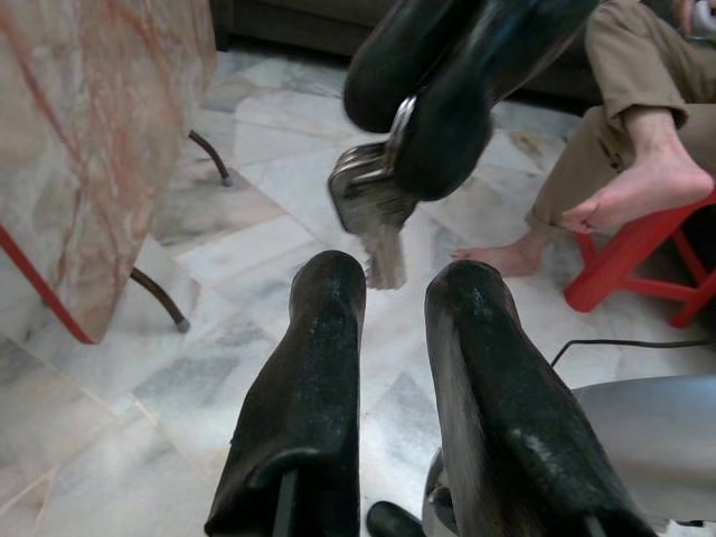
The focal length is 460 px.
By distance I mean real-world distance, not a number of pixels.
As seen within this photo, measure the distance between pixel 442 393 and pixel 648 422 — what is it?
0.729 feet

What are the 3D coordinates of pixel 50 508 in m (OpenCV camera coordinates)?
(-0.487, 0.384, 0.710)

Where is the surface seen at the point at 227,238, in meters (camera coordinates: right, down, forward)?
(-0.328, -0.063, 1.117)

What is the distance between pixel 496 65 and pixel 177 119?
934mm

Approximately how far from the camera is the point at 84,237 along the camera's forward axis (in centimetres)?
58.7

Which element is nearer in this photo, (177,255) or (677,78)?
(677,78)

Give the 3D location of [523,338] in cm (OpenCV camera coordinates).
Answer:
(2.8, 1.3, 7.7)

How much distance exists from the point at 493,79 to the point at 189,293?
3.273 ft

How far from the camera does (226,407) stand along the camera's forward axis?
0.852 metres

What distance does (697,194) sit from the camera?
0.686m

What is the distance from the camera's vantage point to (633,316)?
1.184 m

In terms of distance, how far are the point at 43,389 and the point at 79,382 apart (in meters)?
0.059

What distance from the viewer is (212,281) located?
1028 millimetres

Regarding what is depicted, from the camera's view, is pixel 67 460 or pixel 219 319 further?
pixel 219 319

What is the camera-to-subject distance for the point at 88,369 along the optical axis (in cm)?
85.8

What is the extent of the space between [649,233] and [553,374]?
1026mm

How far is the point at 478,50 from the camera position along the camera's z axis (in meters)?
0.088

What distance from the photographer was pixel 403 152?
3.77 inches

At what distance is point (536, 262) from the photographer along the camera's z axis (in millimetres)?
1163

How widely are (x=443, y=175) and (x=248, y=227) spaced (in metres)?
1.101

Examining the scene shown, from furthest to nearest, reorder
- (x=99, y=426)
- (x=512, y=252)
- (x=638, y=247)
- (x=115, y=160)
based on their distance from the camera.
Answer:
(x=512, y=252)
(x=638, y=247)
(x=99, y=426)
(x=115, y=160)

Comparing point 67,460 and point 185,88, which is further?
point 185,88

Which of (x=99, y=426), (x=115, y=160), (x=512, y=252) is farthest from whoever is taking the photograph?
(x=512, y=252)
